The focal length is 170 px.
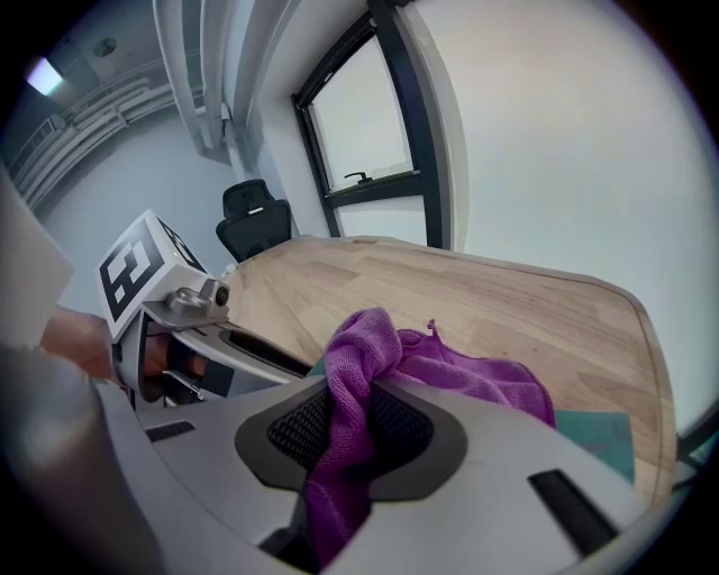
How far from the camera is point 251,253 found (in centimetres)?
100.4

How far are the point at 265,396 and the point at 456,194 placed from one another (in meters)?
0.810

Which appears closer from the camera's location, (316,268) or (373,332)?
(373,332)

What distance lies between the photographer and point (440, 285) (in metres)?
0.253

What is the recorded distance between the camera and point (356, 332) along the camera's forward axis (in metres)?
0.108

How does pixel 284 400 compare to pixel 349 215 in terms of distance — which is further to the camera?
pixel 349 215

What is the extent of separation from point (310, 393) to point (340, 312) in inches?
7.31

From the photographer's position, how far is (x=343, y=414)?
8.8 centimetres

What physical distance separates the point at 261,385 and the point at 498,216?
773 mm

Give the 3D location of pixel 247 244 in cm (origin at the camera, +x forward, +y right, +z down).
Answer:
(96.7, -74.2, -33.3)

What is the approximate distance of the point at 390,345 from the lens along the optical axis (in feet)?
0.352

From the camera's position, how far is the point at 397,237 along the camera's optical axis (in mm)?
876

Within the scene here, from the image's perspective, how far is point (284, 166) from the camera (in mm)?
931

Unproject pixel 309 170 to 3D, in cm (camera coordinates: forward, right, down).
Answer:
(103.7, -37.2, -90.4)

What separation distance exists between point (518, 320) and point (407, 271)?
19.7 cm

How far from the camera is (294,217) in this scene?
3.745 feet

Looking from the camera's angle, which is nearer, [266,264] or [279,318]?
[279,318]

